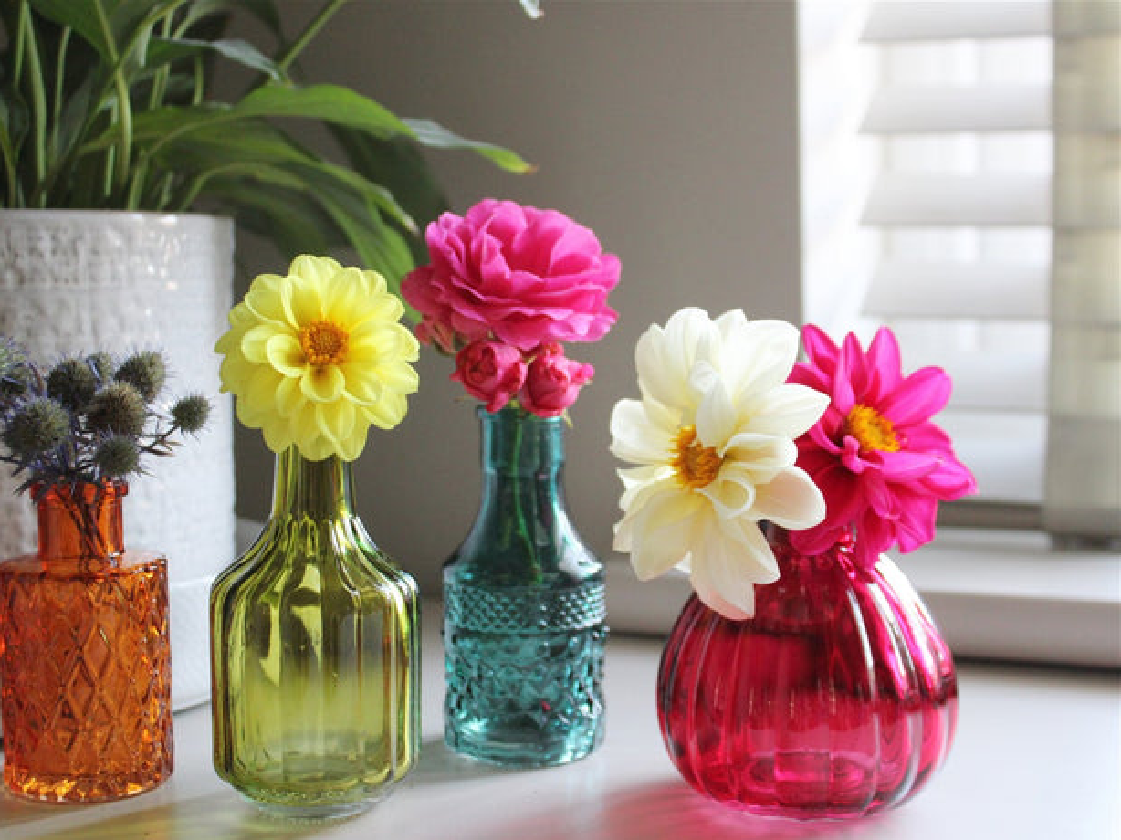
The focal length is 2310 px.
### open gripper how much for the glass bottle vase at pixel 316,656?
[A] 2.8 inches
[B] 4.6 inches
[A]

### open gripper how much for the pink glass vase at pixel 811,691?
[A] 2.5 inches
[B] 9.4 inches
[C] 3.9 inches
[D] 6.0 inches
[C]

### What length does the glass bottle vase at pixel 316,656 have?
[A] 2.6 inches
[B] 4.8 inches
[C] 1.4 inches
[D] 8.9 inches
[B]

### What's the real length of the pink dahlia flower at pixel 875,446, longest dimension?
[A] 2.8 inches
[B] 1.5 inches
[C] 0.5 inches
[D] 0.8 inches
[A]

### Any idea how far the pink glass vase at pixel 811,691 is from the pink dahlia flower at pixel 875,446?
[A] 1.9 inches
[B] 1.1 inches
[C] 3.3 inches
[C]

